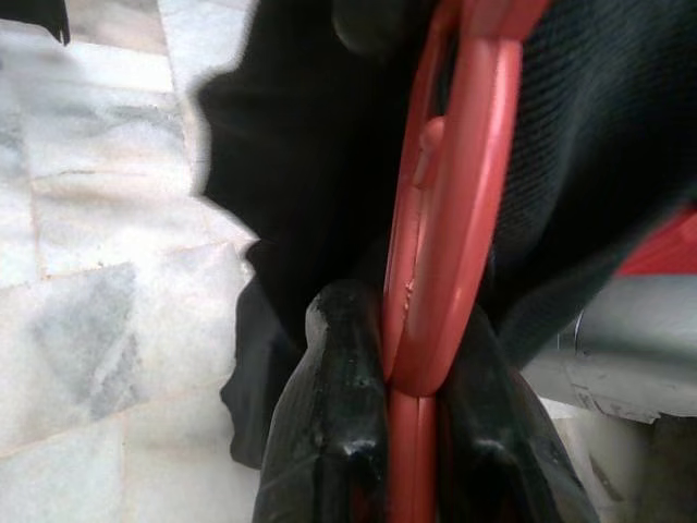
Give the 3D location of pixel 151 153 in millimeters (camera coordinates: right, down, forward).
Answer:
(-419, -228, 888)

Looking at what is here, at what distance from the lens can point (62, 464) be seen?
623 millimetres

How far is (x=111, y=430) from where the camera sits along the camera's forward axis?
25.94 inches

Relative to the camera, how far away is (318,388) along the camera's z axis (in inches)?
2.37

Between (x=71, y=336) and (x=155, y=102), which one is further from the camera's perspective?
(x=155, y=102)

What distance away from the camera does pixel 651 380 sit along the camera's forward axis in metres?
0.254

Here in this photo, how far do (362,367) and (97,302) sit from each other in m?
0.804

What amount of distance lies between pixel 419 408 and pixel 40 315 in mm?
820

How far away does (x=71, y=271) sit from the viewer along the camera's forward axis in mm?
742

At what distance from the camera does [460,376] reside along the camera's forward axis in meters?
0.063

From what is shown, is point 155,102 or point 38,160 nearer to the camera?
point 38,160

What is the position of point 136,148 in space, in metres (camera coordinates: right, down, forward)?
(-0.447, -0.235, 0.880)

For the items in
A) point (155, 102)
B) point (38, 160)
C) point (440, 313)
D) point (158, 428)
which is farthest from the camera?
point (155, 102)

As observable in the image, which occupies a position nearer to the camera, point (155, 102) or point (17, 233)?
point (17, 233)

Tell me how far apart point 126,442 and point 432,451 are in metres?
0.736

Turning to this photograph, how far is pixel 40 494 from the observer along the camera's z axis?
0.602 m

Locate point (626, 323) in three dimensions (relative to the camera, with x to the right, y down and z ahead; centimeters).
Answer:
(15.9, 3.4, 26.0)

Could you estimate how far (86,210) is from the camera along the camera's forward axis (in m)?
0.796

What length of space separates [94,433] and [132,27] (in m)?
0.876

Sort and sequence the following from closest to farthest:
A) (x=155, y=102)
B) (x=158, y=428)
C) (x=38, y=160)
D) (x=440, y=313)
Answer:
(x=440, y=313), (x=158, y=428), (x=38, y=160), (x=155, y=102)

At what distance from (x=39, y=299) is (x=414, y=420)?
2.728 feet

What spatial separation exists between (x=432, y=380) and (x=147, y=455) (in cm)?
73.2

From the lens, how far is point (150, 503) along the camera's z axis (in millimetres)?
633
